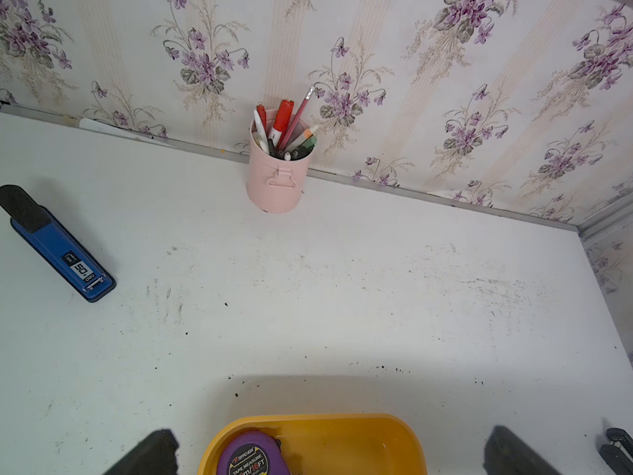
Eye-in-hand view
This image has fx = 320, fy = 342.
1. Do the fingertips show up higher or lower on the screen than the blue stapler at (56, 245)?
Lower.
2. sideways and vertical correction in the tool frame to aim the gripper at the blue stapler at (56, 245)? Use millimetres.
Left 319 mm, down 62 mm.
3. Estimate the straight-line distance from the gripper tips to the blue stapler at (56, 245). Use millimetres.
427 mm.
